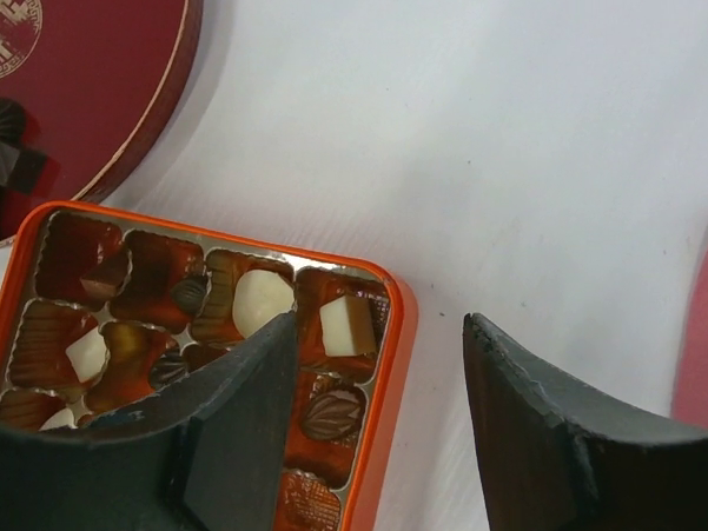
Calculate the distance from the point at (416, 211) to the point at (280, 385). No need to be exact. Reply in plain English. Answer: A string stretched from the point at (416, 211) to the point at (280, 385) would measure 15 centimetres.
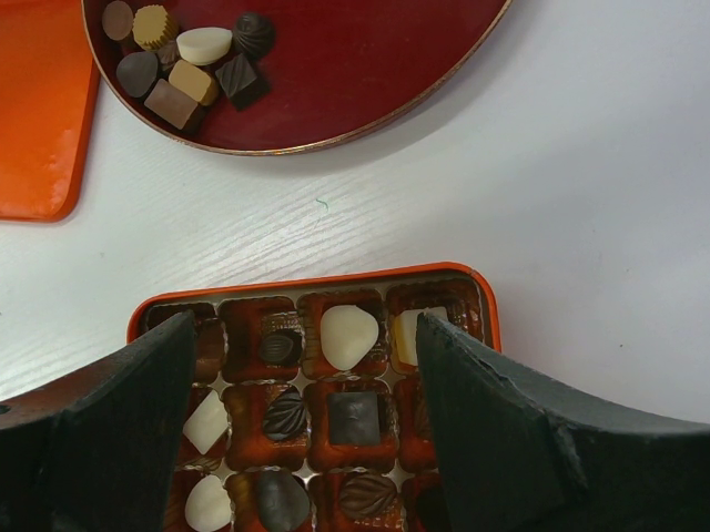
Calculate the distance from the point at (75, 268) to the point at (82, 344). No need to be exact. Reply in plain English. Answer: A string stretched from the point at (75, 268) to the point at (82, 344) would measure 5 centimetres.
